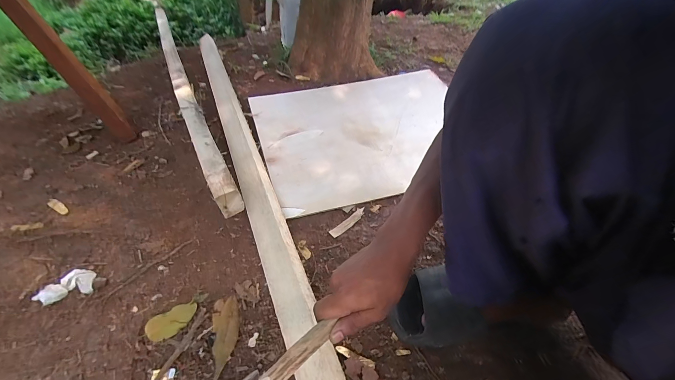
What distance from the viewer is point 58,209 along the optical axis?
619 mm

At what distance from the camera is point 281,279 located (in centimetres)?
46.4

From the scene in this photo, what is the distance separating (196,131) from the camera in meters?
0.649

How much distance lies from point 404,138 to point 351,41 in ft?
1.269

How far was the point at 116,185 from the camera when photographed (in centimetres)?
67.0

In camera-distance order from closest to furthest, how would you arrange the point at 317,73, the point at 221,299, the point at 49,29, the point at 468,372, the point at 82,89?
the point at 468,372, the point at 221,299, the point at 49,29, the point at 82,89, the point at 317,73

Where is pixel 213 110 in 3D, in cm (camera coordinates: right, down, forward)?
(-36.8, -23.7, 88.8)

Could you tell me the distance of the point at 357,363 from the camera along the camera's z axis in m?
0.418

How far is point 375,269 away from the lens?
0.335 metres

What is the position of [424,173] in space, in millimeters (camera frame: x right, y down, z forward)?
(116, -21, 398)

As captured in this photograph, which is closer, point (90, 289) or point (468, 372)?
point (468, 372)

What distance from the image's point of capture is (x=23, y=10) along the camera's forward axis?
1.922 feet

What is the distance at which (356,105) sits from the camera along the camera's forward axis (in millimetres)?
897

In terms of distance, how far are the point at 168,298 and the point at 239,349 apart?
15.6 centimetres

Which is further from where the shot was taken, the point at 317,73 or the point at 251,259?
the point at 317,73

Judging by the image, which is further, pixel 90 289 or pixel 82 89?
pixel 82 89

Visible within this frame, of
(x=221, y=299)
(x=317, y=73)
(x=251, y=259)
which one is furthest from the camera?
(x=317, y=73)

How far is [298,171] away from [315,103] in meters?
0.296

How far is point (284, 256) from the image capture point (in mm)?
487

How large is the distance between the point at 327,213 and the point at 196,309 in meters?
0.294

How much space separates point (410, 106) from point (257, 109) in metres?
0.454

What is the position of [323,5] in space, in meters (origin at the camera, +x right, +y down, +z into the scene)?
(-0.045, -0.593, 0.958)

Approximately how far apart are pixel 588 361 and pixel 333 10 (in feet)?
3.584
